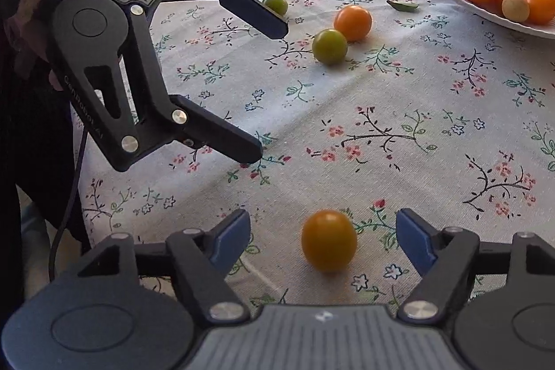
Q1. What is the depth value of the small orange fruit, in meters?
A1. 0.151 meters

Q2. teleop here, will the small orange fruit fit between the pads at 0.06 meters open? Answer yes or no.
A2. Yes

Q3. the depth at the loose green leaf, in meters?
A3. 0.311 meters

Q4. How far does the loose green leaf at pixel (403, 6) sit from the small orange fruit at pixel (329, 240), in meters?
A4. 0.256 meters

